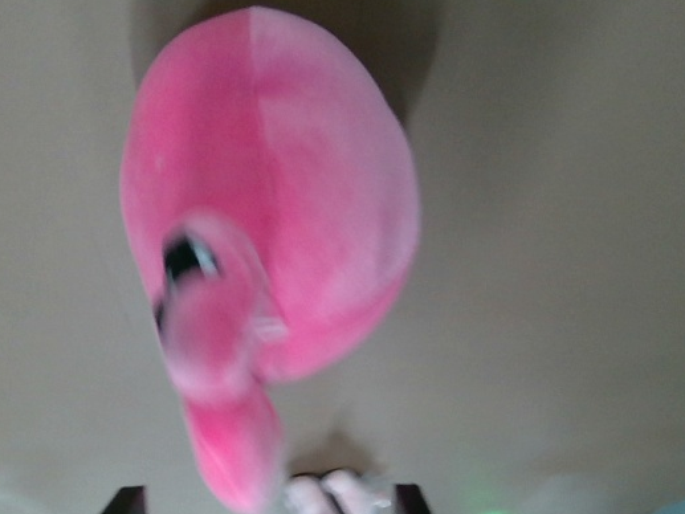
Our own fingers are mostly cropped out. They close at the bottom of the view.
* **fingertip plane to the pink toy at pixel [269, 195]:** 44 millimeters
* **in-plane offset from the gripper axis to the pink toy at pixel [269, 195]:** left: 2 millimeters / up: 100 millimeters
